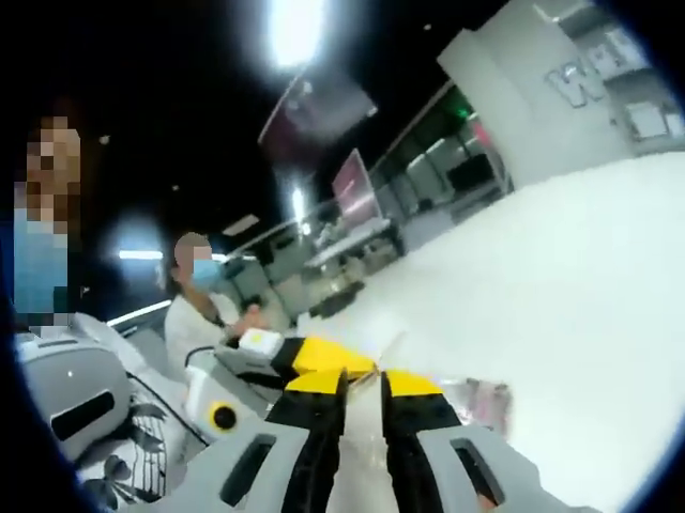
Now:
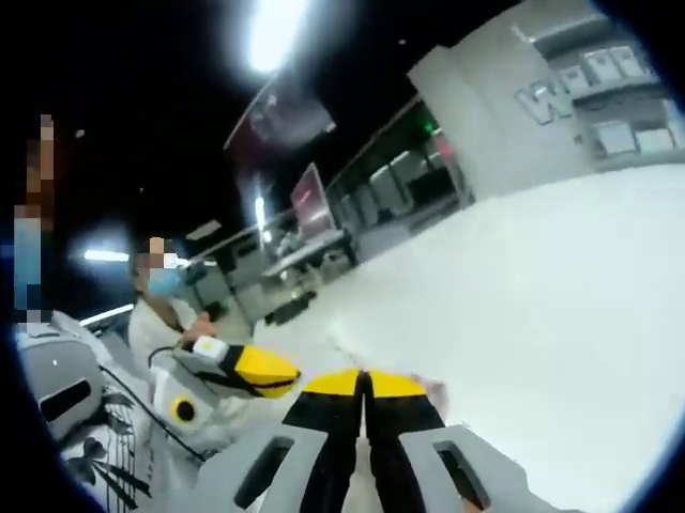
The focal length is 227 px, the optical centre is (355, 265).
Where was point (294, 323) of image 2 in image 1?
[341, 316]
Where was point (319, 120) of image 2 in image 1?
[360, 104]
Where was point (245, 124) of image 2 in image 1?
[280, 115]
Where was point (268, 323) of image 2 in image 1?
[312, 316]
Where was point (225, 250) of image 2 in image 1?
[263, 244]
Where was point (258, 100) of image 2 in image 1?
[292, 90]
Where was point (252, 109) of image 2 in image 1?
[285, 99]
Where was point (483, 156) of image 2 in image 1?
[519, 142]
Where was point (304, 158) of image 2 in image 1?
[345, 145]
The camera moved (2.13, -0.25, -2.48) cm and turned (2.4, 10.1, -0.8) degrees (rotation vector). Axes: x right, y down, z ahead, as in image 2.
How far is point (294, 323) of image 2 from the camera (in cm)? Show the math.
Match in image 1: (341, 316)
Lens distortion: small
Corrected for the turn = (341, 316) rotated by (-2.4, -10.1, 0.8) degrees = (299, 327)
Shift in x = 299 − 294 = 5 px, too small to triangulate
Estimated depth ≈ 48.2 cm
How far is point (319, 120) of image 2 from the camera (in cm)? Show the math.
Match in image 1: (360, 104)
Lens distortion: too large to triangulate
Estimated depth ≈ 57.4 cm
